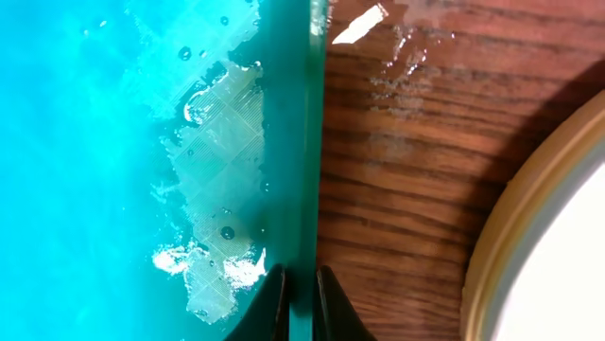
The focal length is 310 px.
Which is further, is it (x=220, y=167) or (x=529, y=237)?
(x=220, y=167)

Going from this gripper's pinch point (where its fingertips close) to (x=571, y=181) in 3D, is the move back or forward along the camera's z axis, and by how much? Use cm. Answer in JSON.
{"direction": "back", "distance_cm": 2.5}

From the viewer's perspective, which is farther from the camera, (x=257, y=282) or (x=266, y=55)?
(x=257, y=282)

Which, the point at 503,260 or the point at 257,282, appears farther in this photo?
the point at 257,282

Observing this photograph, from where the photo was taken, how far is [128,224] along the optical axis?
0.341 feet

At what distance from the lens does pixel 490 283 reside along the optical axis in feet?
0.268

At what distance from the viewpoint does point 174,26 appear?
85 millimetres

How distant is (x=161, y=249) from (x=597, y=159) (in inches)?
4.87

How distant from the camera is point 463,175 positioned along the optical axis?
0.098 meters

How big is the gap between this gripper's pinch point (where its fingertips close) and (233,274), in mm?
26

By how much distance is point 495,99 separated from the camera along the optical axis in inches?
3.61

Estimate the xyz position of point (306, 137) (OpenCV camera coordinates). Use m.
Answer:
(0.002, -0.009, 0.092)

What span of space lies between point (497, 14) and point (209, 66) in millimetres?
83

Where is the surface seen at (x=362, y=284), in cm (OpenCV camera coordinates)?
(2.2, 4.1, 10.9)

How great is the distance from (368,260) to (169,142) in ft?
0.250

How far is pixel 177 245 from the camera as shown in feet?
0.345

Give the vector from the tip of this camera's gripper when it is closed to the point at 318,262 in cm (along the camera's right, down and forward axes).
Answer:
(0.7, -0.2, 1.2)

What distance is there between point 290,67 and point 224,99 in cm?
2.2

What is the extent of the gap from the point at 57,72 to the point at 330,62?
0.266 ft

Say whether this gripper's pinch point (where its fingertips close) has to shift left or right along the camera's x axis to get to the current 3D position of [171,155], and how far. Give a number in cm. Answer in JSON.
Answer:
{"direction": "left", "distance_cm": 4.0}

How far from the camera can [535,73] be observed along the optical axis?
0.294 feet

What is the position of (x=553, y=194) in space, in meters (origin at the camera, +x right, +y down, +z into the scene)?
(0.061, 0.006, 0.072)

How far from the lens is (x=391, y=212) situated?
0.332 ft

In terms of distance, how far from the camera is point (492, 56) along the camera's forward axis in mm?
89
